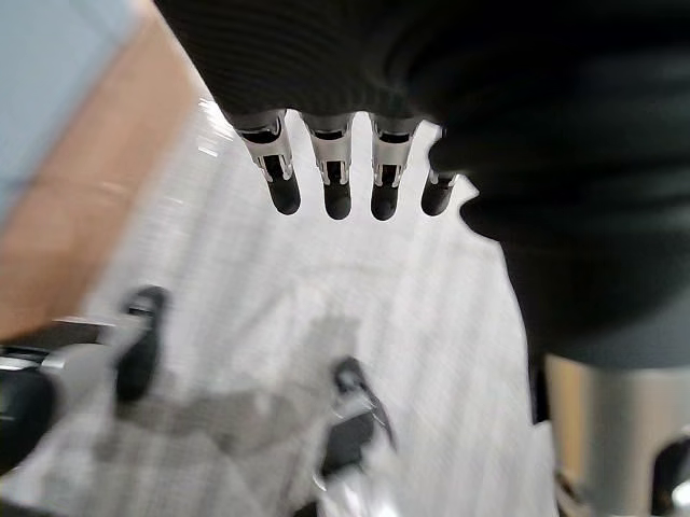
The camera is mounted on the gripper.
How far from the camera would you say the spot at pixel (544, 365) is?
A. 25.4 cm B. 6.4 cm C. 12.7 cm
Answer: B
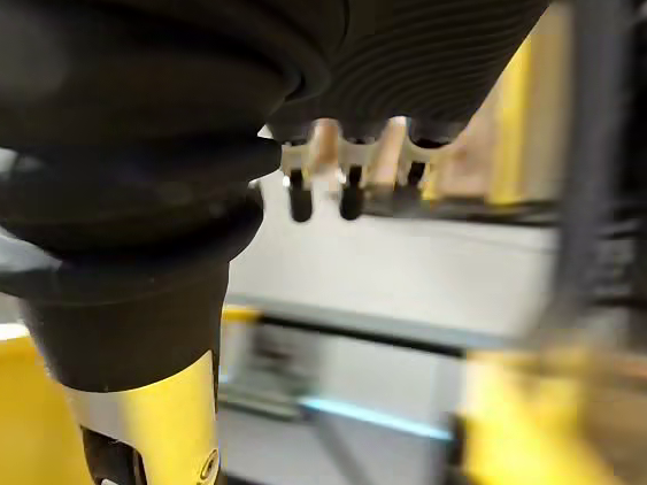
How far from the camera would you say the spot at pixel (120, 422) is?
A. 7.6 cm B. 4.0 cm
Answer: A
